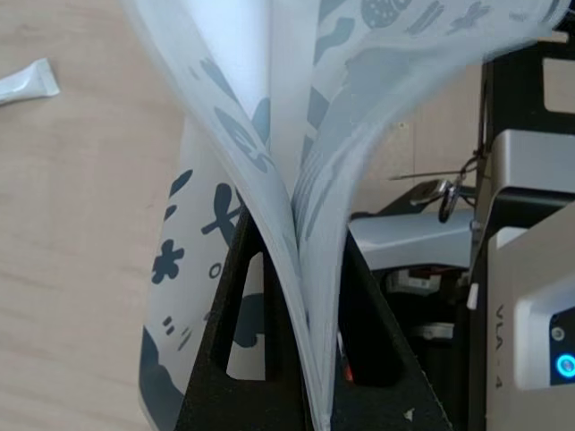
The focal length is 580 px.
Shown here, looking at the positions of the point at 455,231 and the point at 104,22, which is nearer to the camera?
the point at 104,22

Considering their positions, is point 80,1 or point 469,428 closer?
point 80,1

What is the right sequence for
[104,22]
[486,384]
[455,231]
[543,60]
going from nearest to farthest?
[104,22] < [486,384] < [543,60] < [455,231]

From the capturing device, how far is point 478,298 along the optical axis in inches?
19.03

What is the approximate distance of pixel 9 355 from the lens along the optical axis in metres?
0.26

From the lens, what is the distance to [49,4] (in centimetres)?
32.2

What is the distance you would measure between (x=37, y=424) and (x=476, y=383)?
1.136 feet

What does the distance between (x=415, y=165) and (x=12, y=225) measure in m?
0.97

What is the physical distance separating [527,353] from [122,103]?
1.039 ft

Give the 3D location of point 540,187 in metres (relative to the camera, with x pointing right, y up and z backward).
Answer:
(0.201, 0.022, -0.481)

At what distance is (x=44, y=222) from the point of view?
0.926 feet

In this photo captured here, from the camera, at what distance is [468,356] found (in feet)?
1.64

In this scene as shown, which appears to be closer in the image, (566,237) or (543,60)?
(566,237)

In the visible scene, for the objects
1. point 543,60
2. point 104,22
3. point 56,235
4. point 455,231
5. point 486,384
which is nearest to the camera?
point 56,235

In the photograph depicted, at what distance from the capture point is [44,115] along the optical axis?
300mm

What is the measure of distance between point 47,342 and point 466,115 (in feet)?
3.66

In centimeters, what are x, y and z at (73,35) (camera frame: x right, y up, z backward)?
(-12.0, 10.1, -31.7)

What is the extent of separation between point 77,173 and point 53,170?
13 mm

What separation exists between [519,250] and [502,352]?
76mm

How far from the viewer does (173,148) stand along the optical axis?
30.3 centimetres

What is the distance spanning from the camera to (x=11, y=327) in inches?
10.41

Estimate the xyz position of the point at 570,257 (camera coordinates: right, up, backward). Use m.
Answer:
(0.163, -0.024, -0.350)

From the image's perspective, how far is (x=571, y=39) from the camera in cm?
53.4
